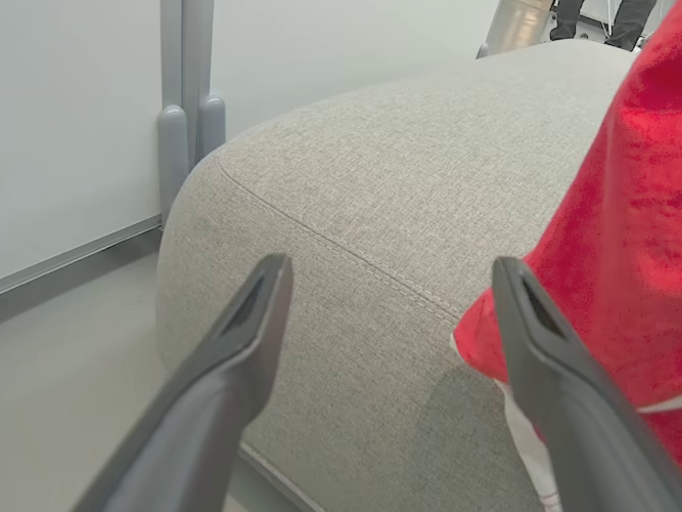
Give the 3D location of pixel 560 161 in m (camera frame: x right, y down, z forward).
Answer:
(0.186, -0.080, 0.404)

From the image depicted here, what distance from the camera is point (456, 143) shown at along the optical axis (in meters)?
0.401

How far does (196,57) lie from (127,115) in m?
0.114

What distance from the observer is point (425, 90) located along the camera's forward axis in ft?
1.631

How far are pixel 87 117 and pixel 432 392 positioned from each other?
48.2 centimetres

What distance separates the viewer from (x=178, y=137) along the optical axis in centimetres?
65.0

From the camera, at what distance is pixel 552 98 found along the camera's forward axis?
525 millimetres

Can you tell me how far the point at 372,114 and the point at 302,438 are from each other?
27.0 centimetres

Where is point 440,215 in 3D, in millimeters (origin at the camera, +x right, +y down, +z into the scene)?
(68, -27, 331)

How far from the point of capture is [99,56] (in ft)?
1.738

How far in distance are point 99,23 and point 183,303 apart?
0.320 metres

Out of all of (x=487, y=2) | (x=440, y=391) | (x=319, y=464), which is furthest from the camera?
(x=487, y=2)

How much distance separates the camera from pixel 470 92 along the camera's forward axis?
505 mm

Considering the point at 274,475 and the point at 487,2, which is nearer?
the point at 274,475

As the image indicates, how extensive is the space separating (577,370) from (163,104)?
640 millimetres

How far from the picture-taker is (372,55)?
3.047 feet

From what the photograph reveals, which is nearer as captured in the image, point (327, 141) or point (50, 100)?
point (327, 141)

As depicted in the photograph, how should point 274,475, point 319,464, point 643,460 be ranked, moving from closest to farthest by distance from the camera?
1. point 643,460
2. point 319,464
3. point 274,475

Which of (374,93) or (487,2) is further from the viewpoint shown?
(487,2)

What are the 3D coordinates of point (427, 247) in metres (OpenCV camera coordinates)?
(0.057, -0.006, 0.314)

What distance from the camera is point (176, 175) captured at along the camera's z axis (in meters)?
0.679

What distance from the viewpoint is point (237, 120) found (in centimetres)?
74.5

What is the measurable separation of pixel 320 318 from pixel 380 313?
0.041 m
